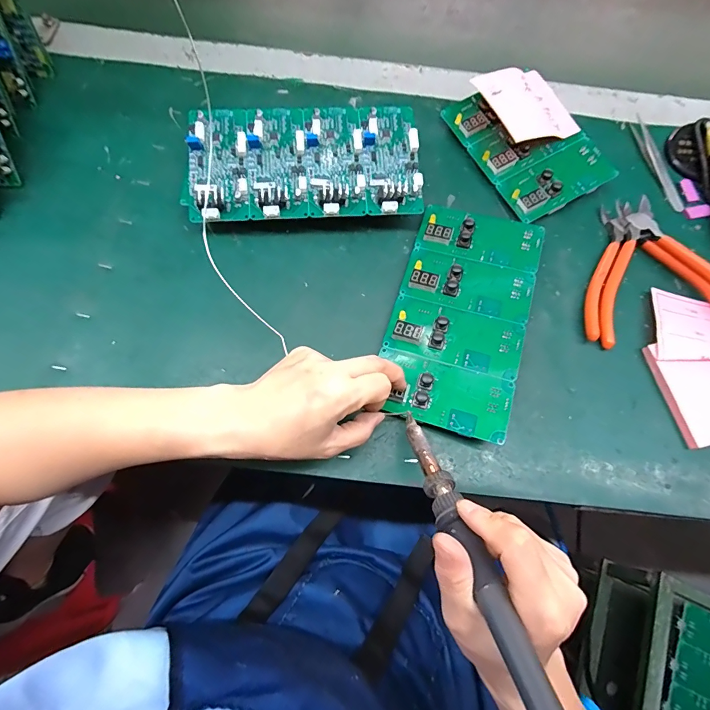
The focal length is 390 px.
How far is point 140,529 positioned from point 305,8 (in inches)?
41.75

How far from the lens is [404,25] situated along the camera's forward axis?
45.5cm

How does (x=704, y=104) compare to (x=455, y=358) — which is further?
(x=704, y=104)

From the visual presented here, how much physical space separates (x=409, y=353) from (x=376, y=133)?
0.655 ft

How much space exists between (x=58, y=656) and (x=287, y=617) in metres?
0.19

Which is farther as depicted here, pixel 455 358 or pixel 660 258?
pixel 660 258

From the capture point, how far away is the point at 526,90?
376 mm

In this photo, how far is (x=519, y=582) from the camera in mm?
176

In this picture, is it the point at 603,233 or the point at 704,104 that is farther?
the point at 704,104

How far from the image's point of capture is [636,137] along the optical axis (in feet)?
1.30

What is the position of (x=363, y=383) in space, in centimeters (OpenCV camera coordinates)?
(0.5, 1.8, 23.9)

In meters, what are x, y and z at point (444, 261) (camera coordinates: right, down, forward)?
(0.078, -0.082, 0.337)

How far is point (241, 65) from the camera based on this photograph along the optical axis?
1.358 feet

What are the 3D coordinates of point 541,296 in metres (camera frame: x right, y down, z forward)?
(0.165, -0.052, 0.341)

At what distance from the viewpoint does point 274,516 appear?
422mm

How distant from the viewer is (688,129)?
0.39m

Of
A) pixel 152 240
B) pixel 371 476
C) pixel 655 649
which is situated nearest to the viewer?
pixel 371 476

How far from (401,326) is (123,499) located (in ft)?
3.16

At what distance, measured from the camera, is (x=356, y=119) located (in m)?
0.35

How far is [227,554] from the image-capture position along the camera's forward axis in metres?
0.40

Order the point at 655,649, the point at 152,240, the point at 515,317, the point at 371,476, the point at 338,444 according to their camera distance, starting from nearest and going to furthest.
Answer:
the point at 338,444 → the point at 371,476 → the point at 515,317 → the point at 152,240 → the point at 655,649

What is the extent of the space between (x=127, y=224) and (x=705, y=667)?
2.814ft

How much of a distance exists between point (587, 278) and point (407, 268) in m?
0.16
